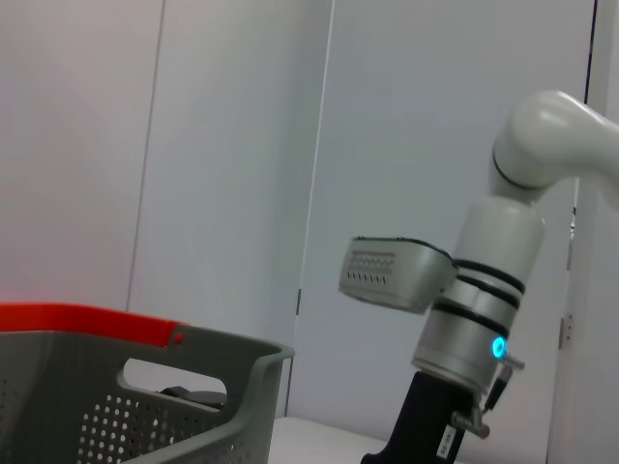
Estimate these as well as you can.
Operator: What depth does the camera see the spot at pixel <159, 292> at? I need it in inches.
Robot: 26.3
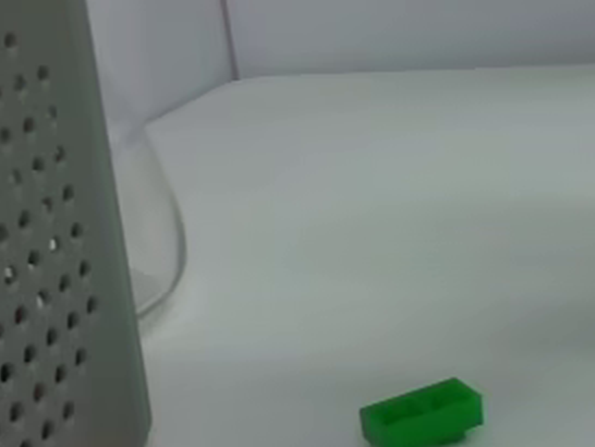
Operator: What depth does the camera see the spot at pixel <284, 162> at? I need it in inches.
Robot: 27.0
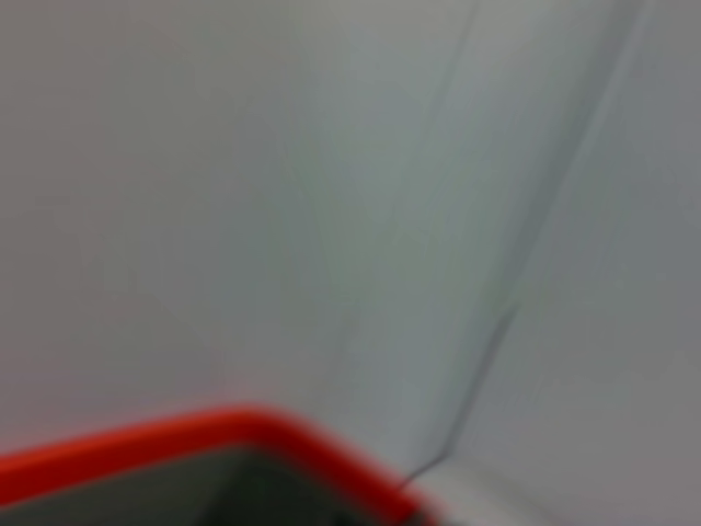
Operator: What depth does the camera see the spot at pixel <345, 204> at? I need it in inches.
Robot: 17.0
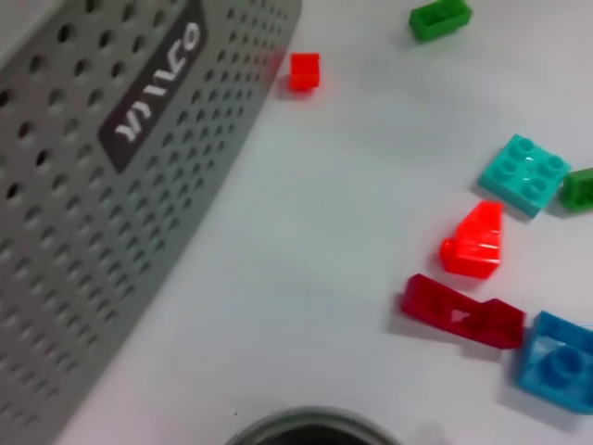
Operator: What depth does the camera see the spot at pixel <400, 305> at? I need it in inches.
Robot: 9.7
